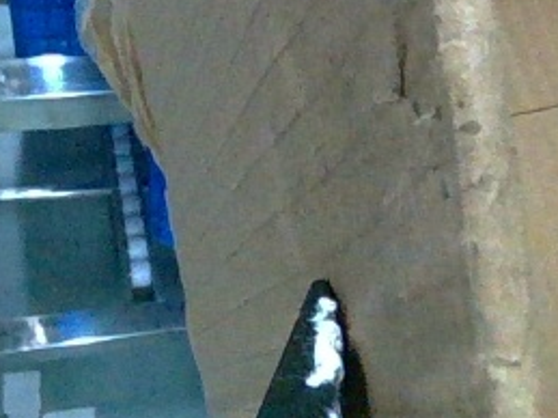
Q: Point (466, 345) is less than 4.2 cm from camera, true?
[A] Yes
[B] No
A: B
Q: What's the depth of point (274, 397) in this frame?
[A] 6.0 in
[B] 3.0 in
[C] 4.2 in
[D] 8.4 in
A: B
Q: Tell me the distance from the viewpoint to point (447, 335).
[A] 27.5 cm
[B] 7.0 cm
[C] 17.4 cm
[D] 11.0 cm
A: B
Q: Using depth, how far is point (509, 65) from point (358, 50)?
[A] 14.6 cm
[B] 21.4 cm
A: B
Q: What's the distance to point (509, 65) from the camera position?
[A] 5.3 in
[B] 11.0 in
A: B
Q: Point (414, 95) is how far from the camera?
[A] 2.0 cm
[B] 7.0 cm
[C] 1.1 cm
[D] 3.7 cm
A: B
